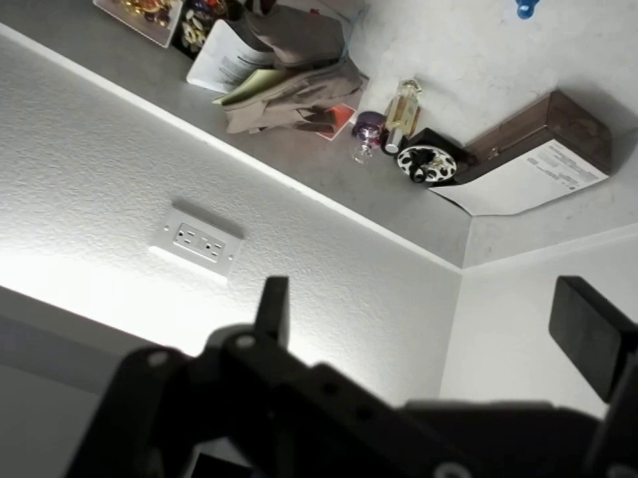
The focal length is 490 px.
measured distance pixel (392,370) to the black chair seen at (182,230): Black chair not visible
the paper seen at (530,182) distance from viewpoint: 720 mm
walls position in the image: (497,339)
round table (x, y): No round table in view
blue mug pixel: Not found
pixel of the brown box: (575,127)
